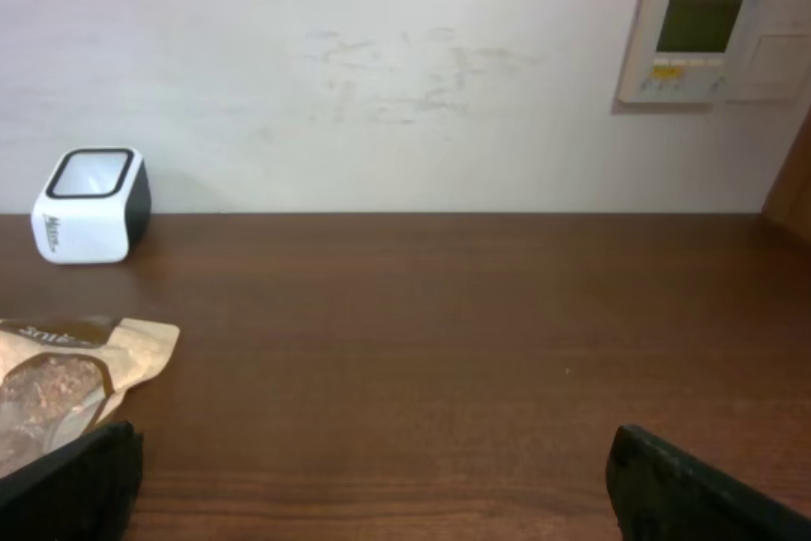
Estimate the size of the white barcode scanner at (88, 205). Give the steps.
Physical size ≈ 11.6 cm
Opposite edges: (35, 205), (150, 205)
Size in the image = 150 - 35 = 115 px
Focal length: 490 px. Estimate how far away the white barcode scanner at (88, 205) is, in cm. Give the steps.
Depth = focal length · physical size / size in the image = 490 · 11.6 / 115 = 49.4 cm
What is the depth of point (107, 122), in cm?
57.3
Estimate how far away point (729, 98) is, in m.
0.600
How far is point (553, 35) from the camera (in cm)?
55.4
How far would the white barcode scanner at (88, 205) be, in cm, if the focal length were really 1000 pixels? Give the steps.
Depth = focal length · physical size / size in the image = 1000 · 11.6 / 115 = 100.9 cm
